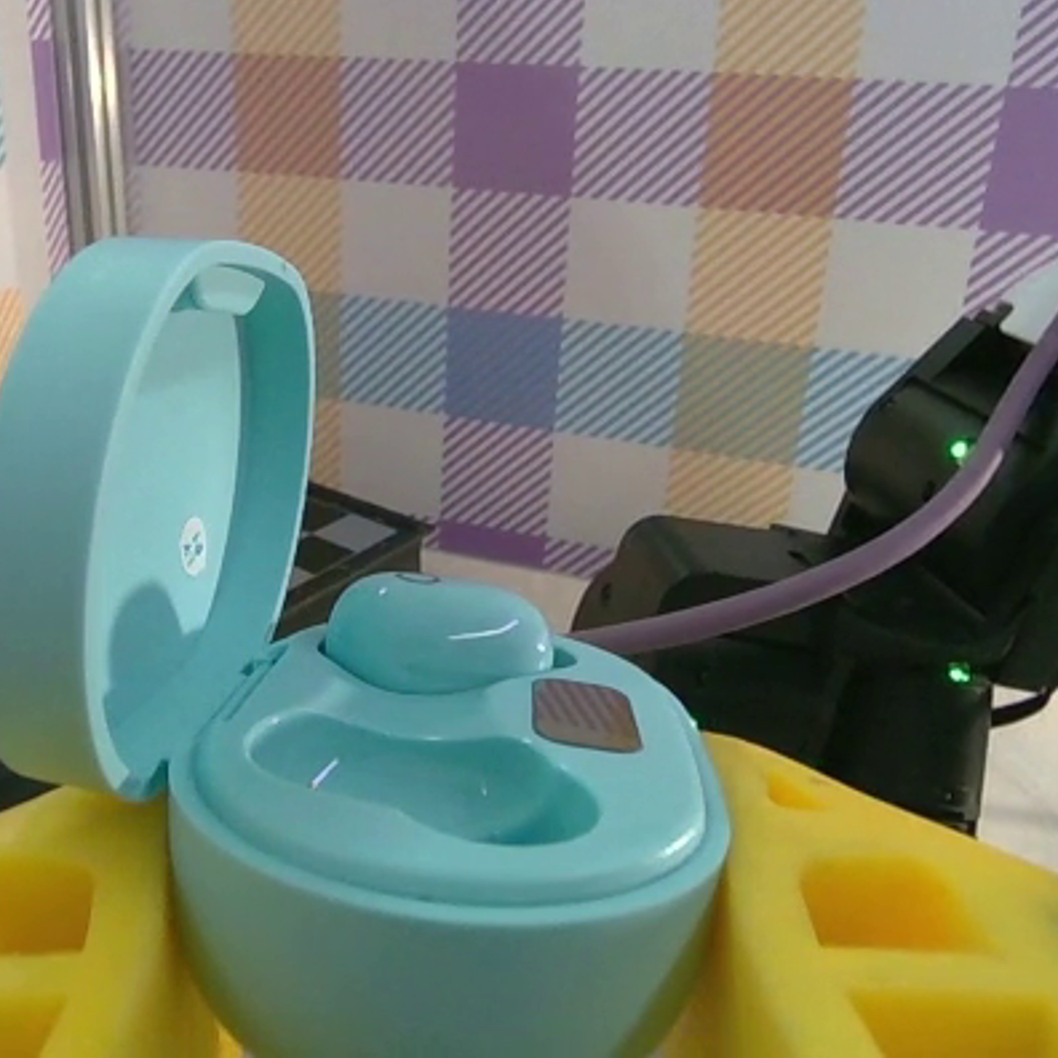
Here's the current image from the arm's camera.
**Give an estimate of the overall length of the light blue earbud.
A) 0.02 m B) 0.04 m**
A) 0.02 m

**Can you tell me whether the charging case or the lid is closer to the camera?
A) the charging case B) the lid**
A) the charging case

